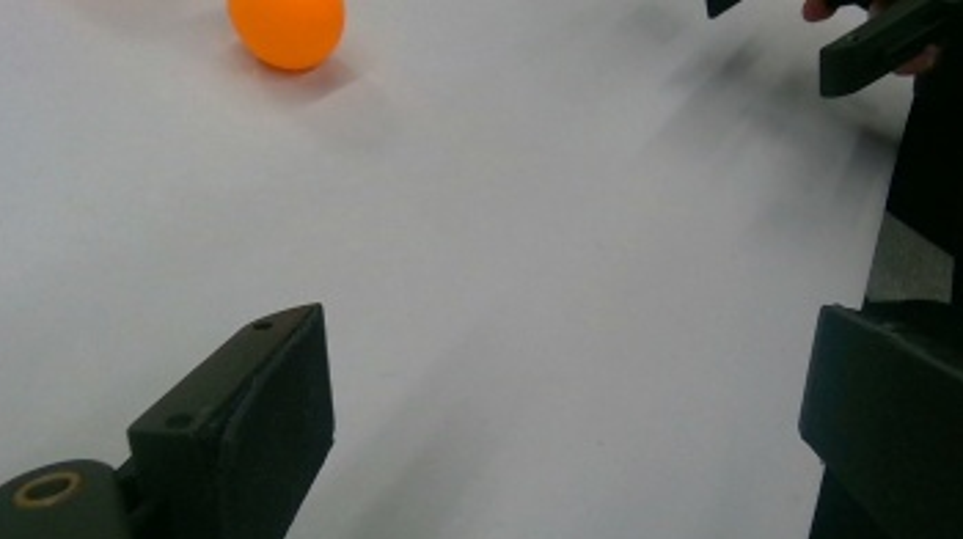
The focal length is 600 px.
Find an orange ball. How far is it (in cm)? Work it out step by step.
Location: (290, 31)
Edges: (240, 35), (339, 35)
Apparent size = 339 - 240 = 99 px
Actual size ≈ 3.4 cm
Distance = focal length · actual size / apparent size = 600 · 3.4 / 99 = 20.6 cm
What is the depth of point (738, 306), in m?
0.229
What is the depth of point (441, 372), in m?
0.175
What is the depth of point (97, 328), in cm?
15.2
